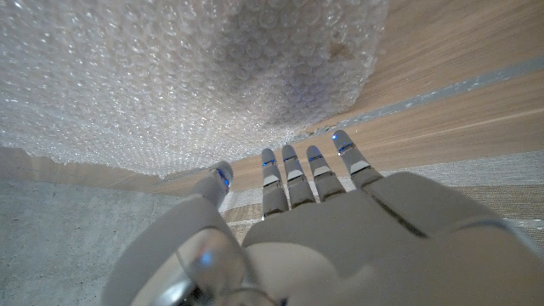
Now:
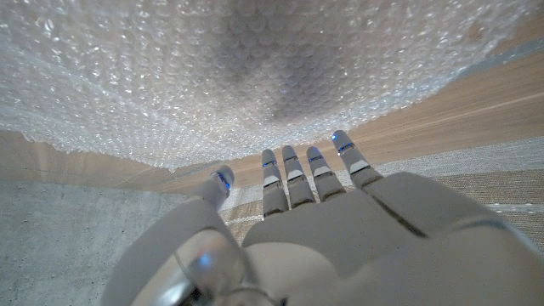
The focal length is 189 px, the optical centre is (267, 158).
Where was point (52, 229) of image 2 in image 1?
[42, 227]
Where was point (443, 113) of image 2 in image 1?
[420, 130]
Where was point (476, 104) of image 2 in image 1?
[450, 123]
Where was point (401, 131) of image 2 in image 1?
[384, 145]
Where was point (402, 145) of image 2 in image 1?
[386, 157]
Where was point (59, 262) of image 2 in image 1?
[49, 261]
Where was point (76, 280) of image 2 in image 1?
[64, 280]
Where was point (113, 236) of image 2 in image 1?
[104, 236]
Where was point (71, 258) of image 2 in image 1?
[61, 258]
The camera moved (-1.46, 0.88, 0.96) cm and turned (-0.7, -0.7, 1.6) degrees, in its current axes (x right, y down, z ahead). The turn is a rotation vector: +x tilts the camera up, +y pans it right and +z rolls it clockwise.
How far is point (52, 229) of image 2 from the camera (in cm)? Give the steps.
In image 1: (42, 227)
Lens distortion: small, but non-square pixels can throw off triangulation
Estimated depth ≈ 68.4 cm
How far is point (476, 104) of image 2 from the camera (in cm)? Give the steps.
In image 1: (450, 123)
Lens distortion: small
Without the rotation = (450, 123) rotated by (0.7, 0.7, -1.6) degrees = (454, 115)
Shift in x = 454 - 476 = -22 px
Pixels from centre = 454 - 267 = 187 px
Depth = (focal length × move right - pixels from centre × move ahead) / shift = (189 × (-1.46) - 187 × 0.96) / (-22) = (-275.94 - 179.52) / (-22) = -455.46 / (-22) = 20.7 cm
